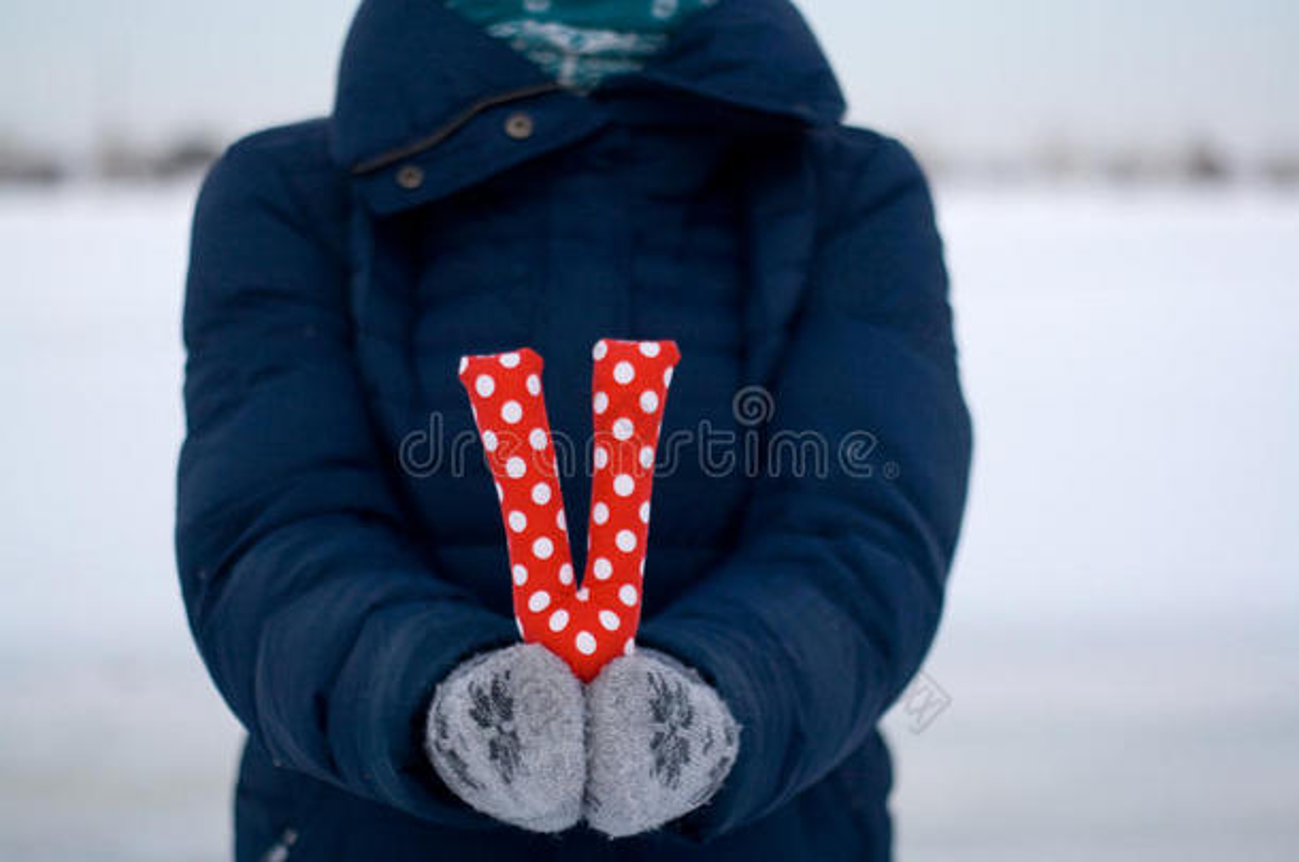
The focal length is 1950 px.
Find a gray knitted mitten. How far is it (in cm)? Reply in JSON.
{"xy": [512, 737], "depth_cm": 95.0}
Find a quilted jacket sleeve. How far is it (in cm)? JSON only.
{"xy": [837, 522], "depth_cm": 118.2}
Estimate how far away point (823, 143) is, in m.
1.33
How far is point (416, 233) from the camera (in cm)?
131.5
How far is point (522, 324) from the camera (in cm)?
126.5
